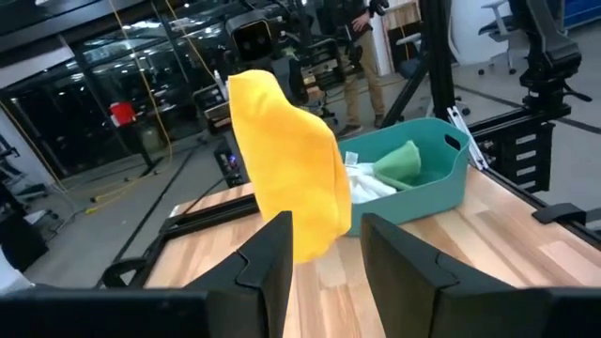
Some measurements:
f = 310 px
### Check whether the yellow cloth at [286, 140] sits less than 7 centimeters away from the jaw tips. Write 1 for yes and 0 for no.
0

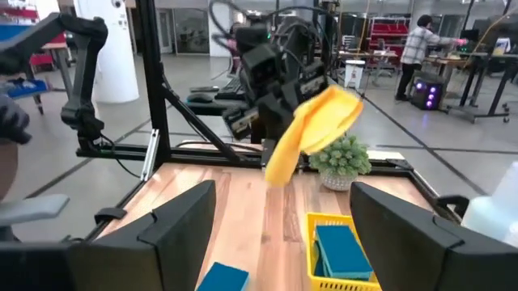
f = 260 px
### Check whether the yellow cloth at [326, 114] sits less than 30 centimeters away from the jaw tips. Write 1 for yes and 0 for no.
1

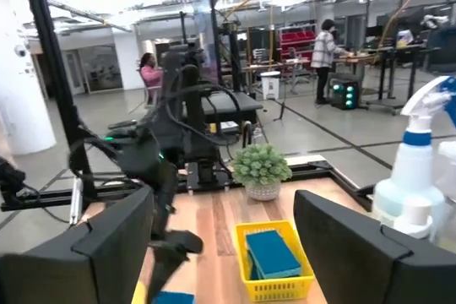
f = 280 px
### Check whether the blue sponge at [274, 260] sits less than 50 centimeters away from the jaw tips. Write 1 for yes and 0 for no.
1

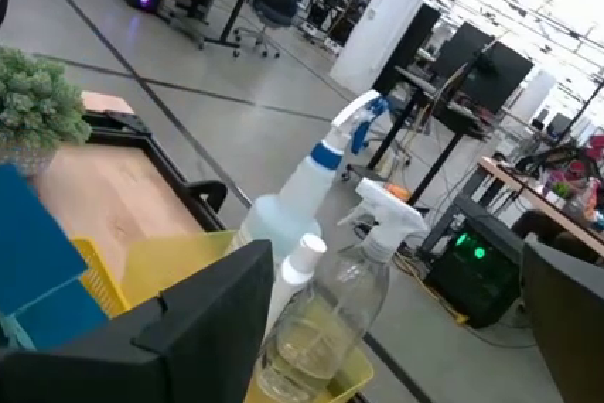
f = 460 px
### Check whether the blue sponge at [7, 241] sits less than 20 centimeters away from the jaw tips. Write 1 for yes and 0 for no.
0

